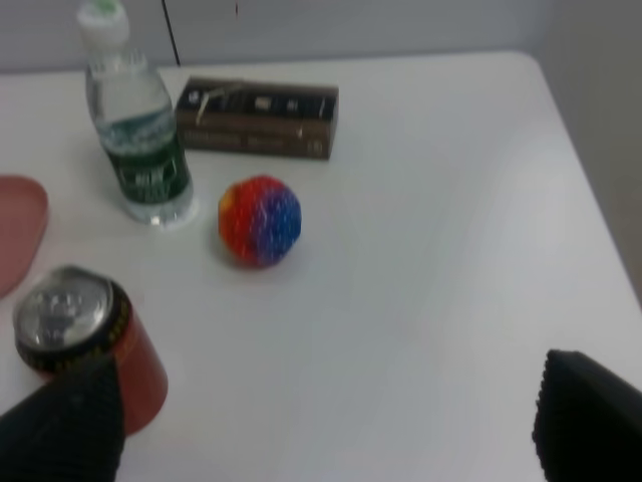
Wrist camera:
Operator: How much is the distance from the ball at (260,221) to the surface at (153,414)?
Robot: 6.1 inches
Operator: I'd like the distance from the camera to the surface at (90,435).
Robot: 4.4 inches
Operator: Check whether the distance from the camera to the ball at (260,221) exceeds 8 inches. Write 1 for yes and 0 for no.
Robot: 1
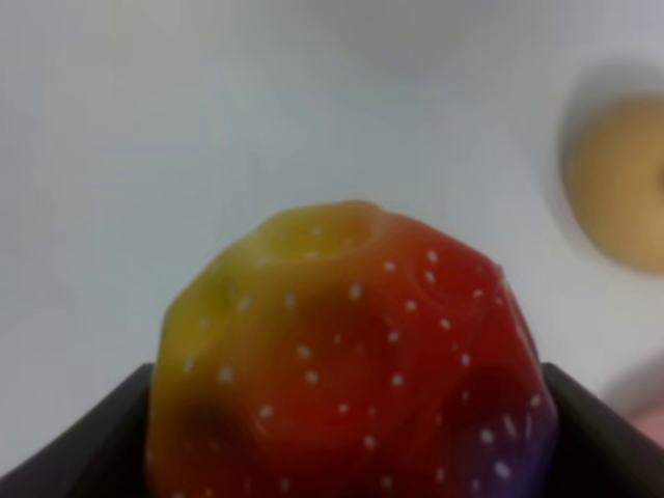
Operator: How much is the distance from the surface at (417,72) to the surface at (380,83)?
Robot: 0.7 inches
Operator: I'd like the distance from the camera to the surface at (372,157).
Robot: 11.9 inches
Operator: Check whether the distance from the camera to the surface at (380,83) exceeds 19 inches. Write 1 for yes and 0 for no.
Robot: 0
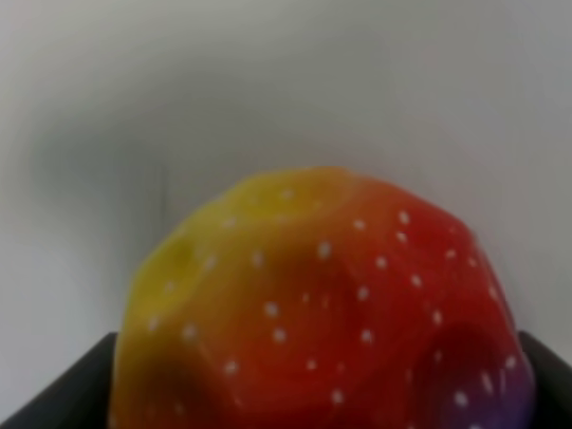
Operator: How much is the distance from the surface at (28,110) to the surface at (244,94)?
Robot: 1.8 inches
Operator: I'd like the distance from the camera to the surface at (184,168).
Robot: 5.2 inches
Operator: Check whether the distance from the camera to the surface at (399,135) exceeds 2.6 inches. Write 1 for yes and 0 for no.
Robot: 1
